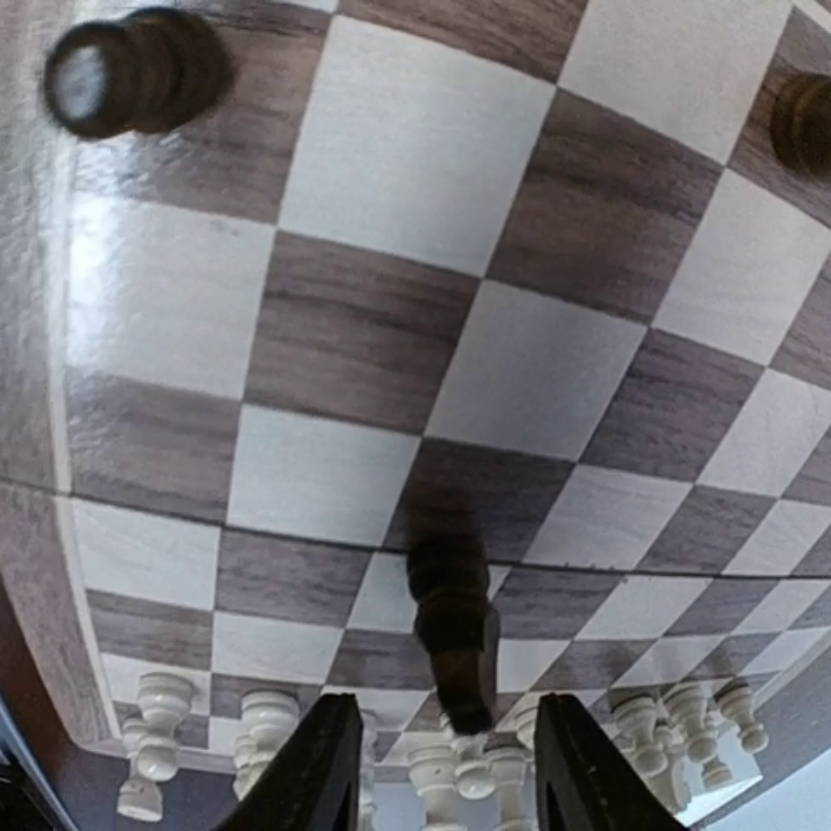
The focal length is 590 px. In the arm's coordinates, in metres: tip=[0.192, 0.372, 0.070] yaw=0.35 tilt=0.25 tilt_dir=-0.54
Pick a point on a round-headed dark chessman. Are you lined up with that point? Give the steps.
Round-headed dark chessman: pixel (146, 70)
Spot straight below the gripper: (447, 725)
Gap right in the image ≈ -0.025 m
Gap up in the image ≈ 0.098 m
Image right, in the arm's axes = (cos(yaw), sin(yaw)) = (cos(0.35), sin(0.35)) = (0.939, 0.343)
Image up, in the arm's axes = (-sin(yaw), cos(yaw)) = (-0.343, 0.939)
Move = gap right * image right + gap up * image up = -0.025 * (0.939, 0.343) + 0.098 * (-0.343, 0.939) = (-0.057, 0.083) m
New position = tip + move = (0.192, 0.372) + (-0.057, 0.083) = (0.135, 0.455) m
Length of the move = sqrt((-0.057)^2 + 0.083^2) = 0.101 m
Lined up (within 0.02 m)? 0.101 >= 0.02, so no
